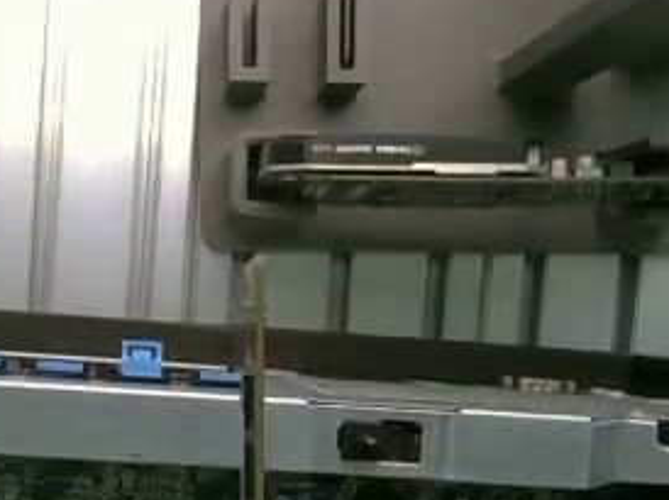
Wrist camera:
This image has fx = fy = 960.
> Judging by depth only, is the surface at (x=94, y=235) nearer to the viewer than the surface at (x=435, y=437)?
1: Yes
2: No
2
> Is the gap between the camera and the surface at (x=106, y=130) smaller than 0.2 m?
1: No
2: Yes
1
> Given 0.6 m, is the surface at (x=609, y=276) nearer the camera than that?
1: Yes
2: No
1
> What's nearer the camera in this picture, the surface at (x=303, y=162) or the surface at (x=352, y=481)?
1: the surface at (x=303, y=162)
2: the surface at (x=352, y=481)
1
